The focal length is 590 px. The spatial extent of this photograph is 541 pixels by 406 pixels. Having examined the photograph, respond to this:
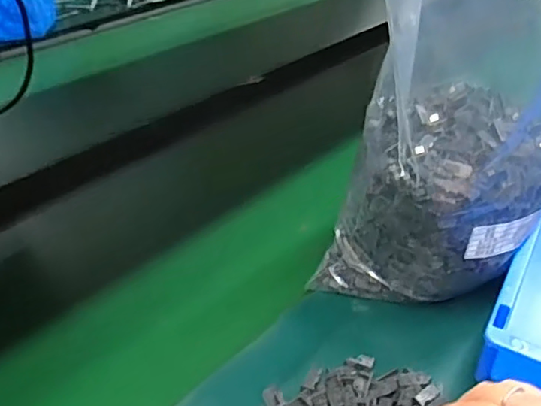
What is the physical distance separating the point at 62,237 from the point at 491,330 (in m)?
0.467

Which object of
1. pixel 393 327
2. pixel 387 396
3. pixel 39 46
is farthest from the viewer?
pixel 39 46

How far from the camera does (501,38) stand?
0.466 m

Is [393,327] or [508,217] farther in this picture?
[393,327]

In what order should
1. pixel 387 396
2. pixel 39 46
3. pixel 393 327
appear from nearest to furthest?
pixel 387 396 < pixel 393 327 < pixel 39 46

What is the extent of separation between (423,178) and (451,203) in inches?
1.04

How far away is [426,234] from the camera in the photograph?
41.6 cm

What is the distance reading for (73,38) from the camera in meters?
1.002

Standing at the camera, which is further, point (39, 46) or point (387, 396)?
point (39, 46)

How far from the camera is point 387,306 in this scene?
1.633 ft

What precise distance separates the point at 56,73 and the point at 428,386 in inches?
29.48

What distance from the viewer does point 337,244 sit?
514 millimetres

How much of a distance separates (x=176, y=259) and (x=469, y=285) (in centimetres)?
26.6

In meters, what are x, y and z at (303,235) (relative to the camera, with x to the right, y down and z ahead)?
(0.036, 0.031, 0.568)

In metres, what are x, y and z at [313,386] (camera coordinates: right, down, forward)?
(0.035, 0.133, 0.429)

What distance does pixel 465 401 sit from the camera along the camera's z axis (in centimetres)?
33.8

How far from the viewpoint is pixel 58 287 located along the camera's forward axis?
67.2 centimetres

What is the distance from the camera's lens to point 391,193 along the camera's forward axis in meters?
0.417

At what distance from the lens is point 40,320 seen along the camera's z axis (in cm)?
65.7

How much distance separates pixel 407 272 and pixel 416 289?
0.022 meters

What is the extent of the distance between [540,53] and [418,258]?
19.8 cm

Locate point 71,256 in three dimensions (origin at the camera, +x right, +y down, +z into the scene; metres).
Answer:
(-0.202, 0.057, 0.682)
